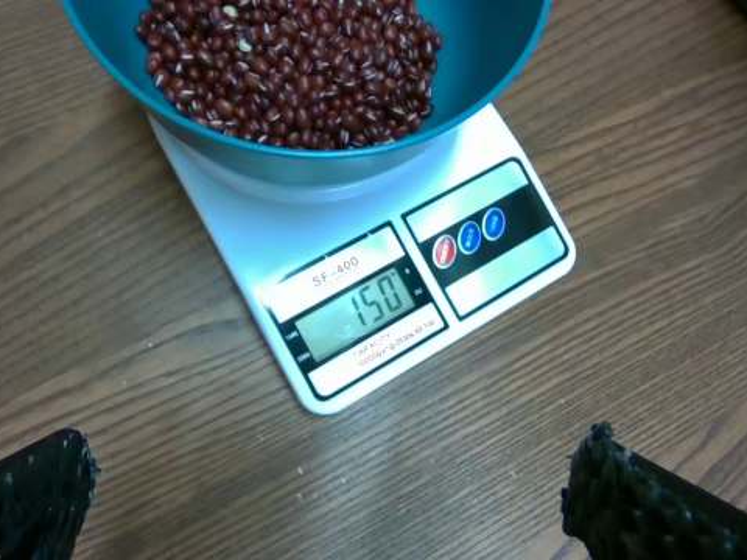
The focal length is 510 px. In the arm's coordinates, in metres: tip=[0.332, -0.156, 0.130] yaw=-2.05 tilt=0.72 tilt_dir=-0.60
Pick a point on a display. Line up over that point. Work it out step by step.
Display: at (354, 316)
Spot straight below the gripper: (306, 435)
Gap right in the image: about 0.020 m
Gap up in the image: about 0.051 m
Image right, in the arm's axes = (cos(yaw), sin(yaw)) = (cos(-2.05), sin(-2.05)) = (-0.461, -0.887)
Image up, in the arm's axes = (-sin(yaw), cos(yaw)) = (0.887, -0.461)
Move = gap right * image right + gap up * image up = 0.020 * (-0.461, -0.887) + 0.051 * (0.887, -0.461) = (0.036, -0.041) m
Target = tip + move = (0.332, -0.156) + (0.036, -0.041) = (0.368, -0.197) m
Length of the move = sqrt(0.036^2 + (-0.041)^2) = 0.055 m
Lined up to begin with (within 0.02 m)? 0.055 >= 0.02, so no
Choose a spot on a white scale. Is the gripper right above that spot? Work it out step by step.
White scale: at (380, 263)
Spot straight below the gripper: (306, 435)
Gap right in the image: about 0.031 m
Gap up in the image: about 0.075 m
Image right, in the arm's axes = (cos(yaw), sin(yaw)) = (cos(-2.05), sin(-2.05)) = (-0.461, -0.887)
Image up, in the arm's axes = (-sin(yaw), cos(yaw)) = (0.887, -0.461)
Move = gap right * image right + gap up * image up = 0.031 * (-0.461, -0.887) + 0.075 * (0.887, -0.461) = (0.052, -0.062) m
Target = tip + move = (0.332, -0.156) + (0.052, -0.062) = (0.384, -0.218) m
Length of the move = sqrt(0.052^2 + (-0.062)^2) = 0.081 m
Lined up (within 0.02 m)? 0.081 >= 0.02, so no
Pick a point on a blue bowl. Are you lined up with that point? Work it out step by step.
Blue bowl: at (490, 28)
Spot straight below the gripper: (306, 435)
Gap right in the image: about 0.068 m
Gap up in the image: about 0.159 m
Image right, in the arm's axes = (cos(yaw), sin(yaw)) = (cos(-2.05), sin(-2.05)) = (-0.461, -0.887)
Image up, in the arm's axes = (-sin(yaw), cos(yaw)) = (0.887, -0.461)
Move = gap right * image right + gap up * image up = 0.068 * (-0.461, -0.887) + 0.159 * (0.887, -0.461) = (0.110, -0.134) m
Target = tip + move = (0.332, -0.156) + (0.110, -0.134) = (0.442, -0.290) m
Length of the move = sqrt(0.110^2 + (-0.134)^2) = 0.173 m
Lined up (within 0.02 m)? 0.173 >= 0.02, so no
